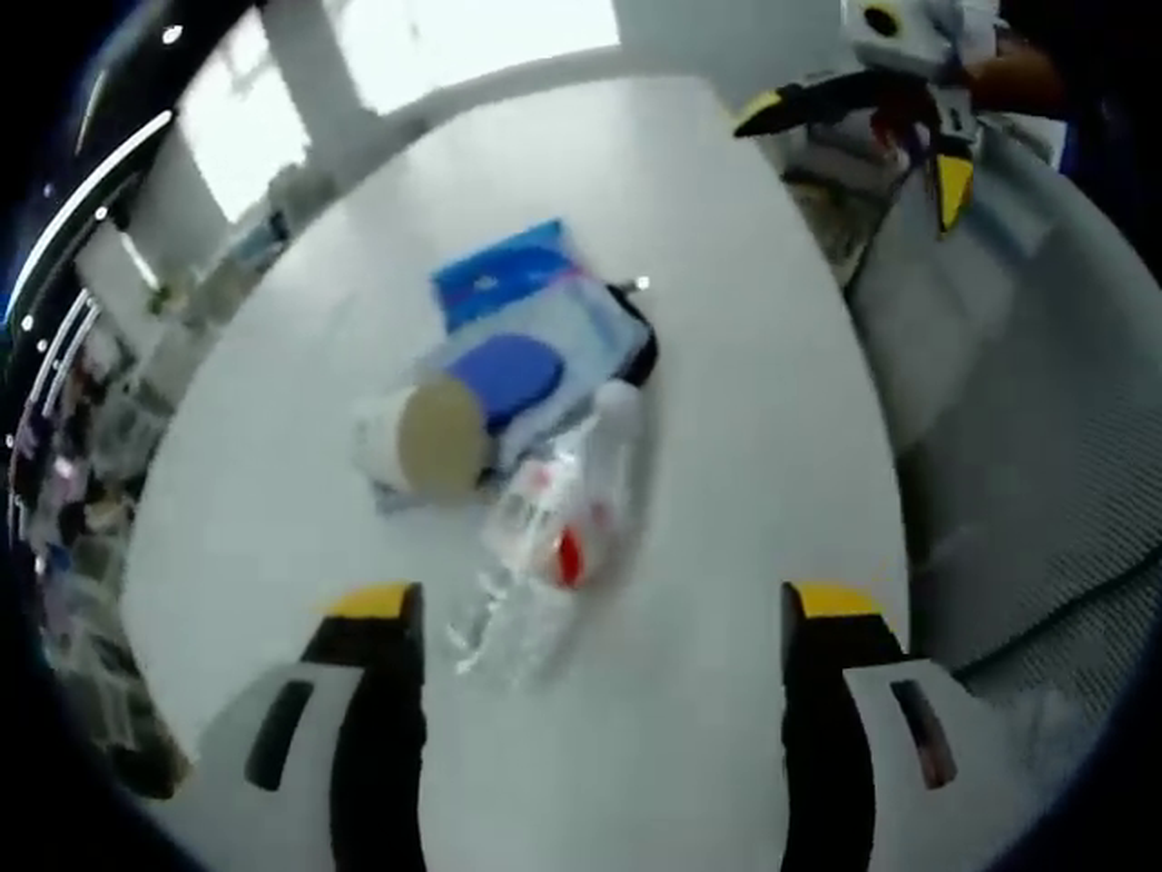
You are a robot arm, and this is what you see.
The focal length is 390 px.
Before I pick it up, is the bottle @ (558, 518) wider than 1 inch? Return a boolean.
True
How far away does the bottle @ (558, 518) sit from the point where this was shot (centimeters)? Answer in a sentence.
The camera is separated from the bottle @ (558, 518) by 16.7 centimeters.
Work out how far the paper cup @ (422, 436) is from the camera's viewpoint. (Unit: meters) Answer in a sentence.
The paper cup @ (422, 436) appears at a camera distance of 0.184 meters.
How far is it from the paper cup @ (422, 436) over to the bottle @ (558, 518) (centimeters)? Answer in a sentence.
Going straight from the paper cup @ (422, 436) to the bottle @ (558, 518) covers 8.3 centimeters.
